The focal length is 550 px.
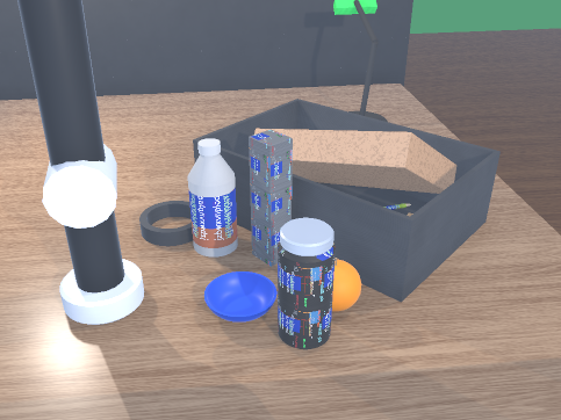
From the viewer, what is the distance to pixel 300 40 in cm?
142.5

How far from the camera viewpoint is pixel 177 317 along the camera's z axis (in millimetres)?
678

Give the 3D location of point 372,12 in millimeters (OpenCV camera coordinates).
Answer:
(200, -433, 1211)

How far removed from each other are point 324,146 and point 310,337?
0.279 m

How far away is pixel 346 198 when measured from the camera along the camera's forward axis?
699mm

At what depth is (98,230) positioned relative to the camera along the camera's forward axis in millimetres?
625

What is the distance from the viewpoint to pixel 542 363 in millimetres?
616

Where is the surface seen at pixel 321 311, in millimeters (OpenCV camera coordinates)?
(44, 110, 603)

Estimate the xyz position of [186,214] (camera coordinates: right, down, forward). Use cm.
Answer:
(-15.1, 0.7, 88.3)

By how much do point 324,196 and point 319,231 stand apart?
148 millimetres

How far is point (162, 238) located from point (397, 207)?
1.241 feet

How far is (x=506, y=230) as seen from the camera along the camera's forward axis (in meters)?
0.856

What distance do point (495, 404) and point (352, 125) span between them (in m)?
0.532

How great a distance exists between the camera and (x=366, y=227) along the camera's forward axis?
0.696 meters

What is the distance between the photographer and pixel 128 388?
580 mm

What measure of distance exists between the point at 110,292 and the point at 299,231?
0.251m

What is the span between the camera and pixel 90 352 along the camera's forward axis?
0.625m

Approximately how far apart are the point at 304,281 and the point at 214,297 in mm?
163
